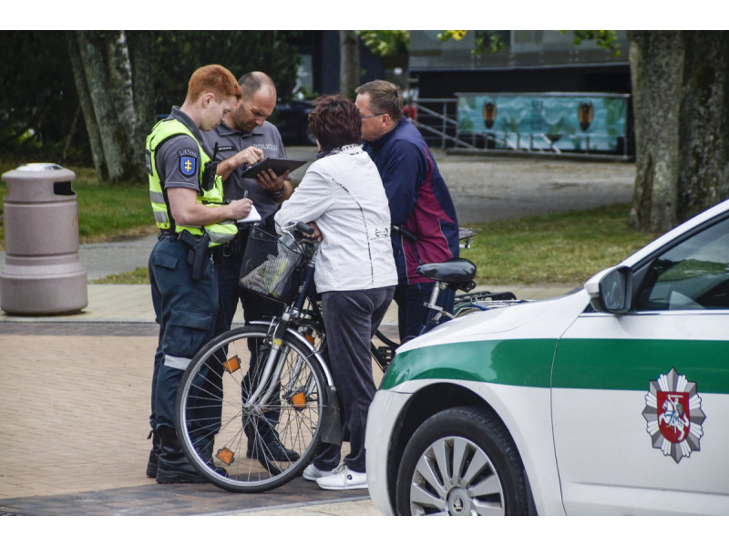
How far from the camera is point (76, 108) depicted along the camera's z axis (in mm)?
55294

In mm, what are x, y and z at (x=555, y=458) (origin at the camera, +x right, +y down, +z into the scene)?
(640, 619, 7239)

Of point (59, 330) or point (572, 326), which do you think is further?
point (59, 330)

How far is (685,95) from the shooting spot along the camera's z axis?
1244 inches

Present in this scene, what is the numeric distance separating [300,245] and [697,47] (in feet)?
71.1

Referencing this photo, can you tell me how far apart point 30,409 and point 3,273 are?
685 cm

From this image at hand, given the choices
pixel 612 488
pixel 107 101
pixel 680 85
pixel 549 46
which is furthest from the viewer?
pixel 549 46

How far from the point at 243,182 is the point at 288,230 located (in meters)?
1.41

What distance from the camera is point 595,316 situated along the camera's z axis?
7.27 metres

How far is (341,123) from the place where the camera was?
10049 millimetres

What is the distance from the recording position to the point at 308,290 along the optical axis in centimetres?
1045

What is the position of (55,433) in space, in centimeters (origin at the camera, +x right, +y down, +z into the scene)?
(-182, 94, 1269)

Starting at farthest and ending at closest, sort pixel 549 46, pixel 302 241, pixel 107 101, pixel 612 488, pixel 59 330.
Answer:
pixel 549 46 → pixel 107 101 → pixel 59 330 → pixel 302 241 → pixel 612 488

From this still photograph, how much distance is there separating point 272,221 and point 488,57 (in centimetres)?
6172

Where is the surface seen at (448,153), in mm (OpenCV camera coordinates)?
(2735, -3888, 70029)

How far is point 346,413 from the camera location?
33.9ft

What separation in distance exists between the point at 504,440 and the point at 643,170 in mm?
23822

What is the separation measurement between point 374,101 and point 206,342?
4.83 feet

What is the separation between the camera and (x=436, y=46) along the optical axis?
75212mm

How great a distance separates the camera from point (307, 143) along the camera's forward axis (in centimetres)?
6949

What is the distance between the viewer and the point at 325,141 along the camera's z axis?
10.1 m

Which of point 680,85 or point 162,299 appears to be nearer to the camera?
point 162,299

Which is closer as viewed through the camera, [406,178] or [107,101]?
[406,178]
